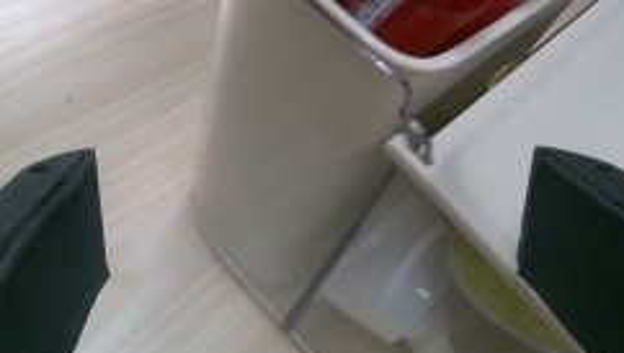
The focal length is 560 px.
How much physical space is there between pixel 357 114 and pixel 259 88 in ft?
0.114

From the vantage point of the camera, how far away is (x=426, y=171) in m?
0.124

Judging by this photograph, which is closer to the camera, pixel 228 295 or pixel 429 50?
pixel 429 50

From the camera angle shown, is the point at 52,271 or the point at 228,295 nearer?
the point at 52,271

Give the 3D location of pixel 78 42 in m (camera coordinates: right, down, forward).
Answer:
(-0.117, -0.067, 0.266)

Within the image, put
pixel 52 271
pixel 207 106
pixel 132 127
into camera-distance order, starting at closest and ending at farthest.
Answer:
pixel 52 271
pixel 207 106
pixel 132 127

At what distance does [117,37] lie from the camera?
0.901ft

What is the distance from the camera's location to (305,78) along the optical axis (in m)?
0.130

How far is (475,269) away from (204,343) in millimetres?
106

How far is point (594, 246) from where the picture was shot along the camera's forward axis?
8.3cm

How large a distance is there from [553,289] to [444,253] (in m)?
0.078

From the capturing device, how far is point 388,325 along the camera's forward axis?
0.583 feet

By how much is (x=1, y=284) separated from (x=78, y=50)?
0.229 m

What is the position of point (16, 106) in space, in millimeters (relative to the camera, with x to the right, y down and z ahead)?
(-131, -31, 235)

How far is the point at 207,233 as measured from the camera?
0.730 feet

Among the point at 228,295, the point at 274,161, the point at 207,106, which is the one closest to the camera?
the point at 274,161

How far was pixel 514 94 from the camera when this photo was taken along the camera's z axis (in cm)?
14.3

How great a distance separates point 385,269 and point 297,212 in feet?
0.102

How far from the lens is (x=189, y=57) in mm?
282

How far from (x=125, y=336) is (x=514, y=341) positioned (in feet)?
0.427

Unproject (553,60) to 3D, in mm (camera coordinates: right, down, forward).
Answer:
(67, -33, 161)

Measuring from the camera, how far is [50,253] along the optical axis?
74mm
